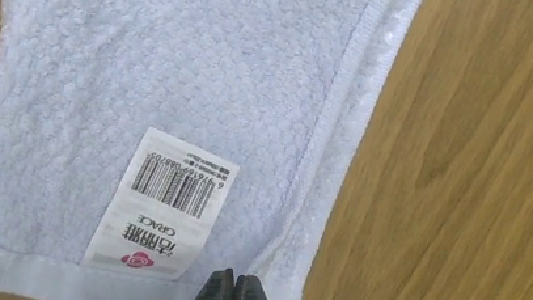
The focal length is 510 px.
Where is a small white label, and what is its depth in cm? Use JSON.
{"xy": [172, 191], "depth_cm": 17.3}
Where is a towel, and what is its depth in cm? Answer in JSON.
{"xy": [233, 29], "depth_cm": 15.9}
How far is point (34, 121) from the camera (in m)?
0.157
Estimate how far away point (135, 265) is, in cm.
18.1
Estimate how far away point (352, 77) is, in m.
0.170
